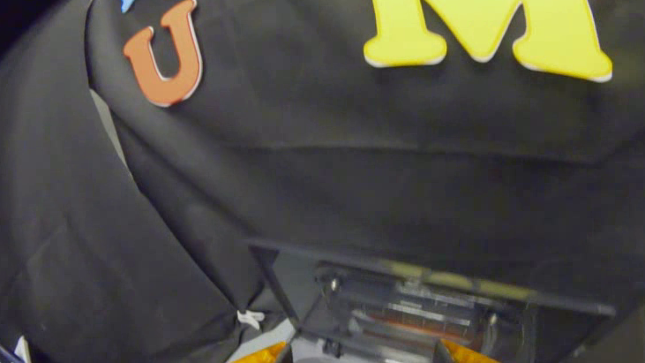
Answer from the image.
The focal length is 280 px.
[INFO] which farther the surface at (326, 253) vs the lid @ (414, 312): The surface at (326, 253).
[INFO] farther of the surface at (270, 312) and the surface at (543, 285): The surface at (270, 312).
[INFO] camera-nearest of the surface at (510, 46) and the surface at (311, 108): The surface at (510, 46).
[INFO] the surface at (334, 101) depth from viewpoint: 48.3 centimeters.
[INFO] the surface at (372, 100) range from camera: 45.4 centimeters.
